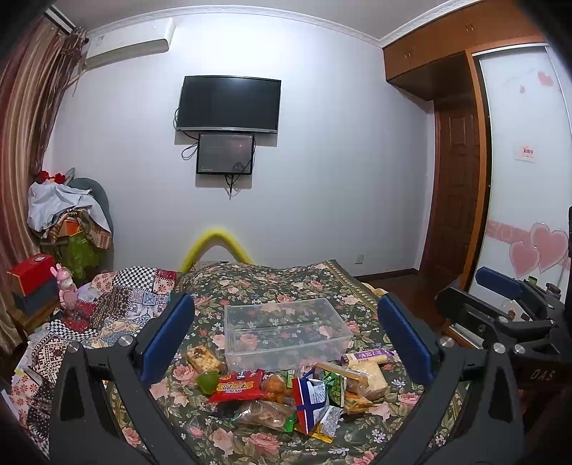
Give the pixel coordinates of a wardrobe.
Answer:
(522,179)

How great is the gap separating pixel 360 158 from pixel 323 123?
0.449m

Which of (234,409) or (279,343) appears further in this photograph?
(279,343)

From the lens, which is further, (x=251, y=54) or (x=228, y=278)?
(x=251, y=54)

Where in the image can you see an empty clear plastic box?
(286, 333)

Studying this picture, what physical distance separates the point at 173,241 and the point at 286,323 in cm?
131.5

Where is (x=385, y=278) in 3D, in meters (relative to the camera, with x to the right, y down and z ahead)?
(1.050, 0.502, 2.148)

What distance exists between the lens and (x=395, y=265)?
217.9 cm

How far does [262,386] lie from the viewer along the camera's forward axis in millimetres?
308

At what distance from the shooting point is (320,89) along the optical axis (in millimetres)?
1529

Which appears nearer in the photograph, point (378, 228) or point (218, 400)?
point (218, 400)

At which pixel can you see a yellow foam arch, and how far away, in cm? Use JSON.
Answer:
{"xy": [217, 234], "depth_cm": 157.3}

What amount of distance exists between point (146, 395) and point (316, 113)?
6.059ft

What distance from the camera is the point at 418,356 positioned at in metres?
0.064

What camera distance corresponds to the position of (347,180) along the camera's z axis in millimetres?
1779

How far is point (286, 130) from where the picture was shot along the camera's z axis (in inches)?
61.01

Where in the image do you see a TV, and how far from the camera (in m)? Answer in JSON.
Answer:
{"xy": [229, 104], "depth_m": 1.329}

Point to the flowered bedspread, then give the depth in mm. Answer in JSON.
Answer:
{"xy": [250, 286], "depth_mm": 698}

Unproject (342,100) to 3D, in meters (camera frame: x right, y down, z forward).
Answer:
(0.476, -1.115, 1.598)

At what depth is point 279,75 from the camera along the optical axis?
1.418 metres

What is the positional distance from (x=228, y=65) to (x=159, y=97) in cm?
58.4

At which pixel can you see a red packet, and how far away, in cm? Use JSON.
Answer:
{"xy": [238, 386], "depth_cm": 29.2}

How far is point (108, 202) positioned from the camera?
1267mm
